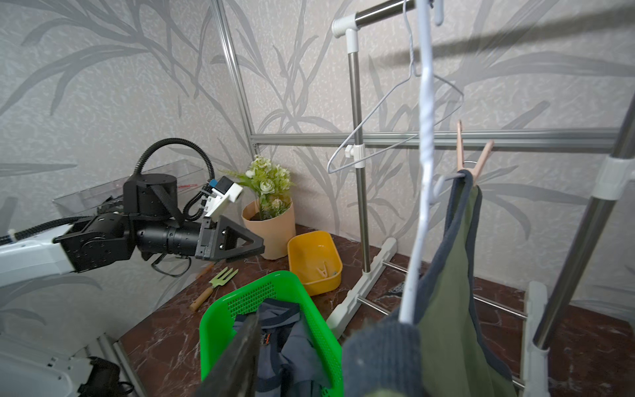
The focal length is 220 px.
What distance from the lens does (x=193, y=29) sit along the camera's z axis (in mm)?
781

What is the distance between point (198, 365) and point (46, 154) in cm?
62.5

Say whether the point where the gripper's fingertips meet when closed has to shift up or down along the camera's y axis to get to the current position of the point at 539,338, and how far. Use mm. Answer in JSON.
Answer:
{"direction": "down", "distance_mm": 193}

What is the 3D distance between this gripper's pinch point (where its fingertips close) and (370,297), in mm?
622

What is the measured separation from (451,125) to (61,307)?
1149mm

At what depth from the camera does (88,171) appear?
623 mm

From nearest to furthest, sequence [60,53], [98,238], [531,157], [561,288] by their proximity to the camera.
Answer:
[98,238], [561,288], [531,157], [60,53]

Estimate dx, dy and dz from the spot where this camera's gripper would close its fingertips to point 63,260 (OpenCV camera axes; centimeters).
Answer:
(-35.0, 2.9, 22.0)

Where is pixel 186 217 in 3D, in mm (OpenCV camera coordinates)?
(-224, 30, 405)

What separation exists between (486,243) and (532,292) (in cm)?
13.7

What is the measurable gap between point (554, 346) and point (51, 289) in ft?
4.023

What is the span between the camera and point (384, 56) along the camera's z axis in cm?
59.2

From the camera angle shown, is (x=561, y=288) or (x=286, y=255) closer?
(x=561, y=288)

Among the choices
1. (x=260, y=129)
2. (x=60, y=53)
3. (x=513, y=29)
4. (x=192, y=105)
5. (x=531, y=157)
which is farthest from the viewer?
(x=260, y=129)

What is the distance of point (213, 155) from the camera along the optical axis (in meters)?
0.904

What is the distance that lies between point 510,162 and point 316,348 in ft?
2.015

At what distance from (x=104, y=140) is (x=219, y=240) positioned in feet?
1.902

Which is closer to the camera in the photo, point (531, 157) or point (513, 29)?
point (513, 29)

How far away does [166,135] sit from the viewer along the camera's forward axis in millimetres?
762

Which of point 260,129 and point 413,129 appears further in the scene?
point 260,129

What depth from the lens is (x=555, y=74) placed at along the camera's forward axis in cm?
43.4

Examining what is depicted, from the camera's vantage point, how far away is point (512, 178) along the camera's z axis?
54.0cm

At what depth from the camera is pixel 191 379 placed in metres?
0.541

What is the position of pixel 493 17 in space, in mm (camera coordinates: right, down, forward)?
(372, -344, 450)

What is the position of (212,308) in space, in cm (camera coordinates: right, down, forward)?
(-25.9, 26.9, 59.2)

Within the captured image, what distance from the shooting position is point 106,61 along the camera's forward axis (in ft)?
2.030

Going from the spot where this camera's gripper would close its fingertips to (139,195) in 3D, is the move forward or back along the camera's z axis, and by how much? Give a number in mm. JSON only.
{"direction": "forward", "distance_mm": 251}
